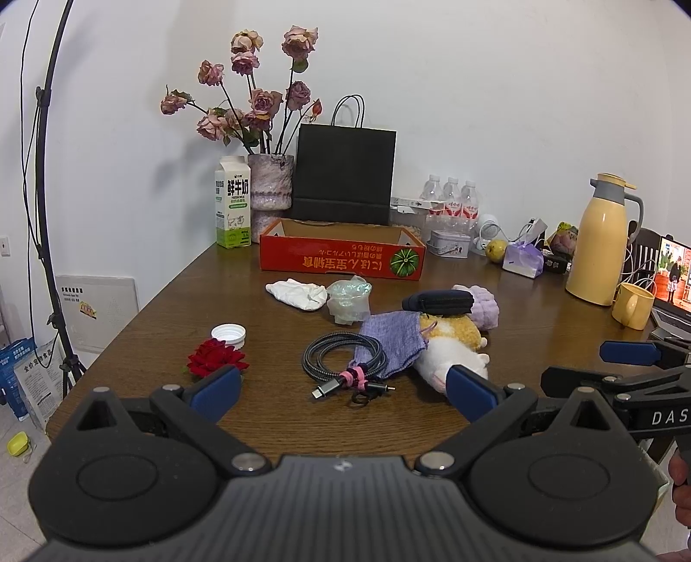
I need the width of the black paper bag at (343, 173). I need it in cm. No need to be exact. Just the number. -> 26
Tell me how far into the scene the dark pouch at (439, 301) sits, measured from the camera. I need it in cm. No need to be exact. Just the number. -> 35
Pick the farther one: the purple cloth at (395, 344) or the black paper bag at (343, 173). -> black paper bag
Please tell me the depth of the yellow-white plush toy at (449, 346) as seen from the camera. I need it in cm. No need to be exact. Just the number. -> 31
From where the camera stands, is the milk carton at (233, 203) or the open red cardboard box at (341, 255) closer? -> open red cardboard box
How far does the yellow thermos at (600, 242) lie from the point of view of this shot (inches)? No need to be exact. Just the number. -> 22
